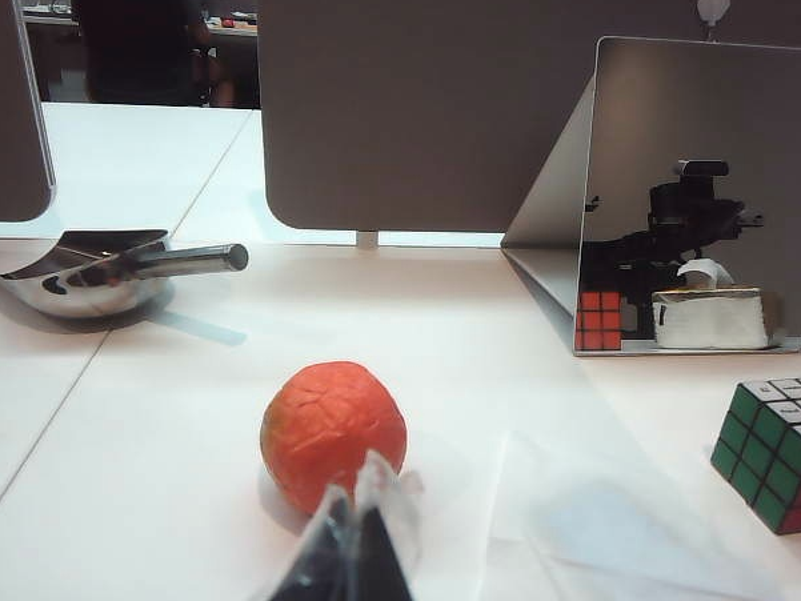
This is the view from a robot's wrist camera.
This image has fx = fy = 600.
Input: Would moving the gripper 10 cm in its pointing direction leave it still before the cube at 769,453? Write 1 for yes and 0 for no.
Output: 1
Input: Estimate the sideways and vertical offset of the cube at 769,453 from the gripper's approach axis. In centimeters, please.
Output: 19.5 cm to the right, 15.3 cm down
